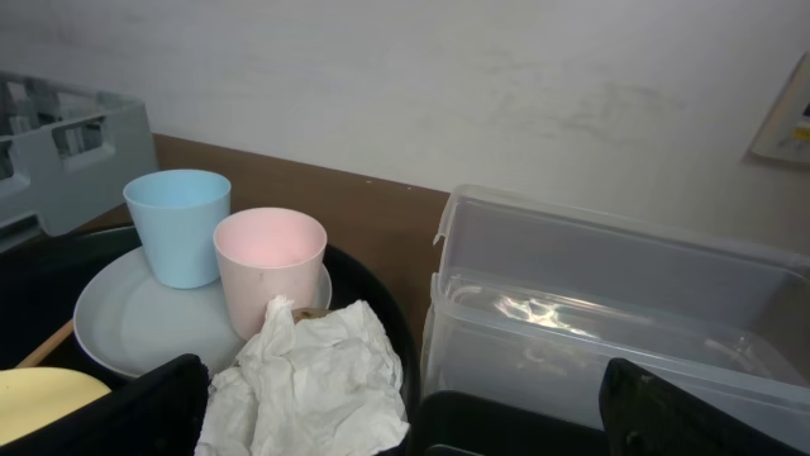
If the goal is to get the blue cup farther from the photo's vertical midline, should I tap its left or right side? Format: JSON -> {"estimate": "right"}
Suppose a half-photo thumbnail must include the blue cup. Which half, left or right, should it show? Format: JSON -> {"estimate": "left"}
